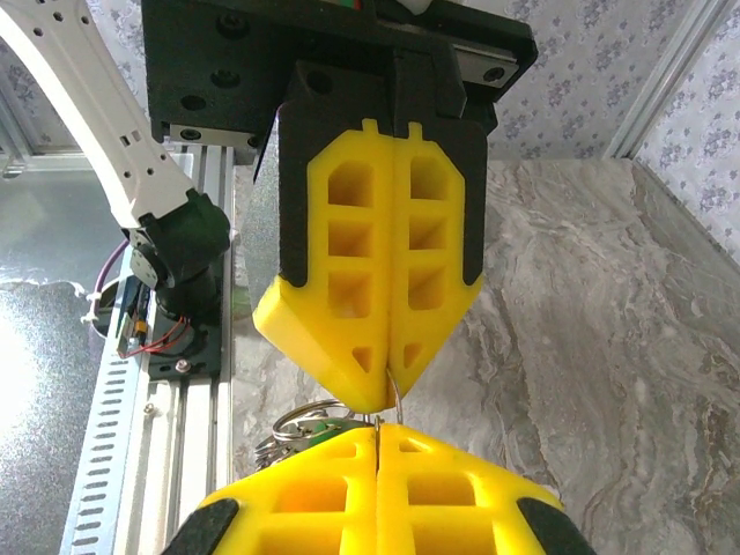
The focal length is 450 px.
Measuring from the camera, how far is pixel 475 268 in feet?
0.357

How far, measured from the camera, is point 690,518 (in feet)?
1.387

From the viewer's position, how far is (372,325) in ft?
0.324

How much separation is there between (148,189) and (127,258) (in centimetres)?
20.6

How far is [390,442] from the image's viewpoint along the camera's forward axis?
0.271ft

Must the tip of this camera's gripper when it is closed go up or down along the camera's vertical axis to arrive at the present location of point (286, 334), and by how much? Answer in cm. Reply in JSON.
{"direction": "up", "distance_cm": 2.3}

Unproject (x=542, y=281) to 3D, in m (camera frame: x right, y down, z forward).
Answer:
(0.229, 0.005, 0.602)

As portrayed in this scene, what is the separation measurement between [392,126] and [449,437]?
0.406m

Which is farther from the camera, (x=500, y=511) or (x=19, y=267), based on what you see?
(x=19, y=267)

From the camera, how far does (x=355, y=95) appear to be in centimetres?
9.8

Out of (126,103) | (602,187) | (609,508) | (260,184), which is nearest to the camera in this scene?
(260,184)

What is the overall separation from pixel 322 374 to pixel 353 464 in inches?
1.34

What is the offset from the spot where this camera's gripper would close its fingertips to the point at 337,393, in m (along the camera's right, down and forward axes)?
(-0.009, -0.007, 0.016)

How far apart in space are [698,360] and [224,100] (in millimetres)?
631

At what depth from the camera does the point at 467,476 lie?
0.231 ft

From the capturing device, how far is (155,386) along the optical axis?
1.482ft

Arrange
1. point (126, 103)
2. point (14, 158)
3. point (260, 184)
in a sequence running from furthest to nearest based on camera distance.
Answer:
1. point (14, 158)
2. point (126, 103)
3. point (260, 184)

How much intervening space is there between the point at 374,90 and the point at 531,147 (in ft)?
2.710

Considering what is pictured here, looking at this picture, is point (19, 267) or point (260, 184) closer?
point (260, 184)

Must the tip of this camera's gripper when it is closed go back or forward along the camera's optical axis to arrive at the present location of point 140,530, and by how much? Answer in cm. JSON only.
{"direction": "forward", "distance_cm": 27.7}

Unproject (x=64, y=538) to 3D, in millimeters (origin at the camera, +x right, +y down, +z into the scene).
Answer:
(-249, 211, 362)

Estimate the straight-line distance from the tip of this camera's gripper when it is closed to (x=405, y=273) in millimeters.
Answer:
38

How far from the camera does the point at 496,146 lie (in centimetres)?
82.6

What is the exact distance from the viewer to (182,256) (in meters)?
0.412

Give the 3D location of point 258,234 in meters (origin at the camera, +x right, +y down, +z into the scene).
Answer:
(-0.027, -0.011, 0.108)

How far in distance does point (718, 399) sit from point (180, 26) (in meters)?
0.635

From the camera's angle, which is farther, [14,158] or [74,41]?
[14,158]
